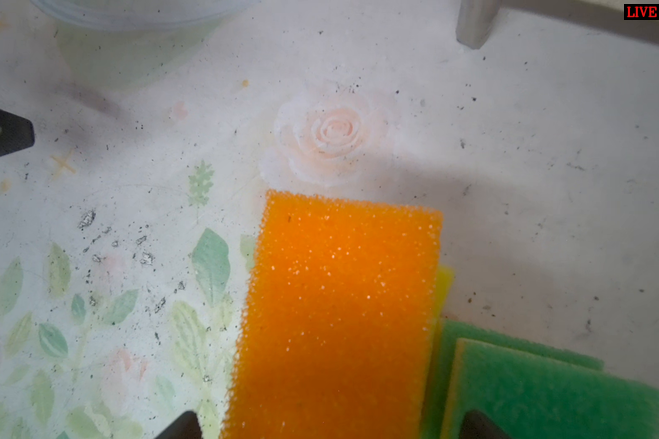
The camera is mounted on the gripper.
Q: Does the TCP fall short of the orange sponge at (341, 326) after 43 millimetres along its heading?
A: nope
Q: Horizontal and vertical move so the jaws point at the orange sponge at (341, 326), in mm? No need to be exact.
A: The move is 3 millimetres to the right and 22 millimetres up.
